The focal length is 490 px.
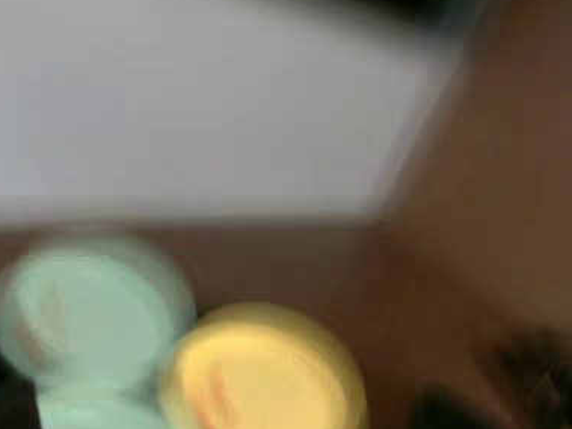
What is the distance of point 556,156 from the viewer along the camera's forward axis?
2.959 ft

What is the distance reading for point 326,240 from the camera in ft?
3.255

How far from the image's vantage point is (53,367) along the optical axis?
426mm

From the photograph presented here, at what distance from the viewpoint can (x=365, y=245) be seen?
1.042 meters

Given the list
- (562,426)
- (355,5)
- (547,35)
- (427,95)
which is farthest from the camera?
(427,95)

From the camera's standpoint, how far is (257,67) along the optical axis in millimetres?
782

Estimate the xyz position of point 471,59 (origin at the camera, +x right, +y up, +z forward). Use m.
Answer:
(0.357, 0.300, 1.018)

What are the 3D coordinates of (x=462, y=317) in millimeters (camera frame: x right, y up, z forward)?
(306, -182, 892)

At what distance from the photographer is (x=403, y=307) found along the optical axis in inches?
33.28

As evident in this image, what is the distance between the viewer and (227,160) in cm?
83.6

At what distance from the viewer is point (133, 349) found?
0.485m

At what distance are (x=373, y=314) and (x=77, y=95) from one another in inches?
21.19

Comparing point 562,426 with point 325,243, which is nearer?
point 562,426

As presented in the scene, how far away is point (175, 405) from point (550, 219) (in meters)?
0.743

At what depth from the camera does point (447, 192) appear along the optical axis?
1.052 meters

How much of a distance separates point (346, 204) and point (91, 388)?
79.6 cm

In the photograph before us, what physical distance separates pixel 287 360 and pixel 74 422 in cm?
23.5

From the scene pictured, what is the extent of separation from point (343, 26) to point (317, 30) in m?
0.058

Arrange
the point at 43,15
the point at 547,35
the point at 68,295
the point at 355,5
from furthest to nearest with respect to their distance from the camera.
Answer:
the point at 547,35
the point at 355,5
the point at 43,15
the point at 68,295

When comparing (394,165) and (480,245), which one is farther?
(394,165)

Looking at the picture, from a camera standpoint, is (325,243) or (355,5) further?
(325,243)

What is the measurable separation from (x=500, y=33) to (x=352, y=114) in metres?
0.301

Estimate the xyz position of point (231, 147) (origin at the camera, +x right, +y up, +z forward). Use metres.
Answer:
(-0.093, 0.113, 0.829)
